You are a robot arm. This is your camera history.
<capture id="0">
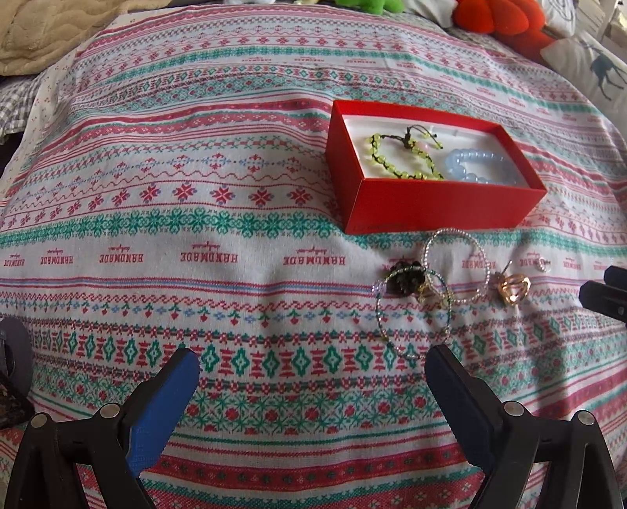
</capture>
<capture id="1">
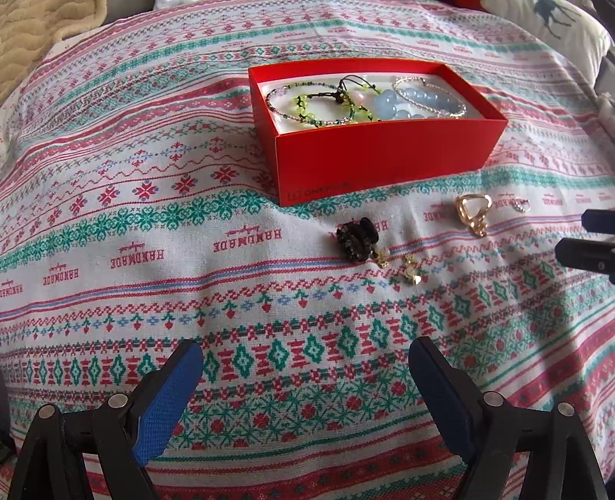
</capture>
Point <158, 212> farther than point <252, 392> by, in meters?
Approximately 0.040m.

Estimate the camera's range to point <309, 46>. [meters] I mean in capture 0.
Approximately 0.337m.

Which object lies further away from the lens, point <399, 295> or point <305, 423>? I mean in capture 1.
Point <399, 295>.

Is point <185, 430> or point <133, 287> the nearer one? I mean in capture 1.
Point <185, 430>.

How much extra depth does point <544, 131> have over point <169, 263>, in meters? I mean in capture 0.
Approximately 0.156m.

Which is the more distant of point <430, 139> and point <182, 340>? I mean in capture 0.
Point <430, 139>.

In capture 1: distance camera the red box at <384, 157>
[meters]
Approximately 0.166m.

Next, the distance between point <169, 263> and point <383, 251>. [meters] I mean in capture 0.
Approximately 0.154m.

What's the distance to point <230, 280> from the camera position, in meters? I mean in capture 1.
Approximately 0.153m.

